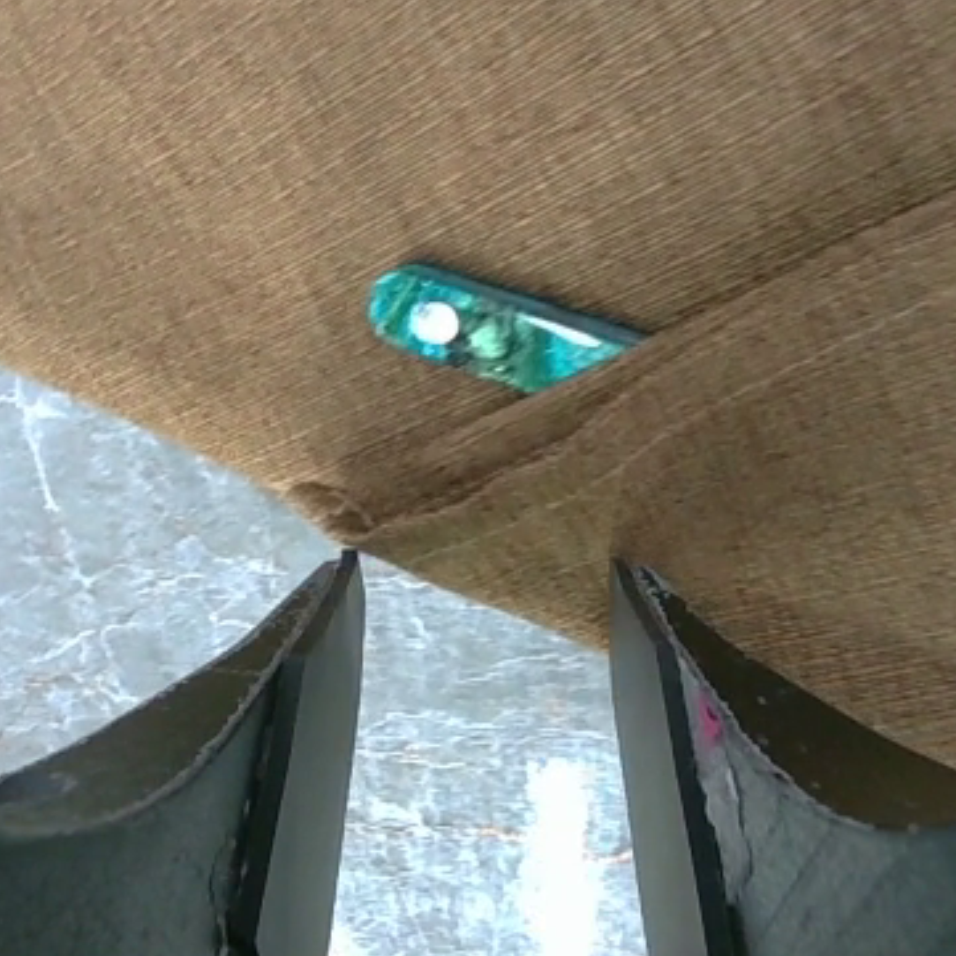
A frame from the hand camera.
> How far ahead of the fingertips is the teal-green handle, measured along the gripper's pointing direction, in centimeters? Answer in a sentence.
For the fingertips to be even with the teal-green handle, the arm must advance 2.9 centimeters.
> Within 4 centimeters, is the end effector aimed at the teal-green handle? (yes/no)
Yes
